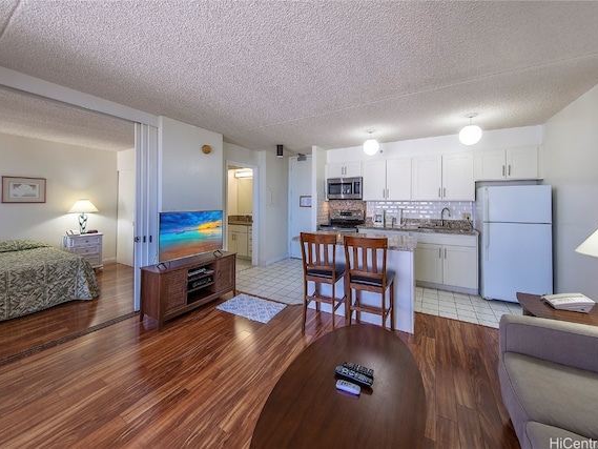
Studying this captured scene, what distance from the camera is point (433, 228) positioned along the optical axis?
404 centimetres

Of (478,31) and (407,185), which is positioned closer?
(478,31)

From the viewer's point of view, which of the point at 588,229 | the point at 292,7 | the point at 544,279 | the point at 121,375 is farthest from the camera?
the point at 544,279

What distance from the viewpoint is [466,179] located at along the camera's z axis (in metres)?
3.81

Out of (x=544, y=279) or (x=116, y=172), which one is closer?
(x=544, y=279)

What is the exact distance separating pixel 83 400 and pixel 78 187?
179 inches

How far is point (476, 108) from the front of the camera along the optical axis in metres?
2.87

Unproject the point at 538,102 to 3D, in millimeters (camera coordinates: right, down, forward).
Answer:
(2647, -1348, 2695)

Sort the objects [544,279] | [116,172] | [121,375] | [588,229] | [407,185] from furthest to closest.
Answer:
1. [116,172]
2. [407,185]
3. [544,279]
4. [588,229]
5. [121,375]

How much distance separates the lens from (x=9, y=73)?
2.11 metres

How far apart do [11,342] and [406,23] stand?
426 cm

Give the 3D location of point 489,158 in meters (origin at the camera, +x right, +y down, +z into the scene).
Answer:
(2.86, -1.00, 3.67)

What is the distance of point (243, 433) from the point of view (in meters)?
1.45

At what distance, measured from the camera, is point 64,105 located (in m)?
2.52

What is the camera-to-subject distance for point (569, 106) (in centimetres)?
275

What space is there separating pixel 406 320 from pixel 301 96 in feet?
8.63

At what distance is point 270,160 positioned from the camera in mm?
5282

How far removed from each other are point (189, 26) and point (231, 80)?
67 cm

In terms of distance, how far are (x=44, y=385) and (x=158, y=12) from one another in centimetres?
269

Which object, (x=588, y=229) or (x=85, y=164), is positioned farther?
(x=85, y=164)

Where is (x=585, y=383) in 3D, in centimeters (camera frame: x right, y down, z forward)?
(144, 80, 123)

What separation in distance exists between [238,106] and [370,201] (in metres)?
2.97

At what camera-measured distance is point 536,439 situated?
3.28 ft
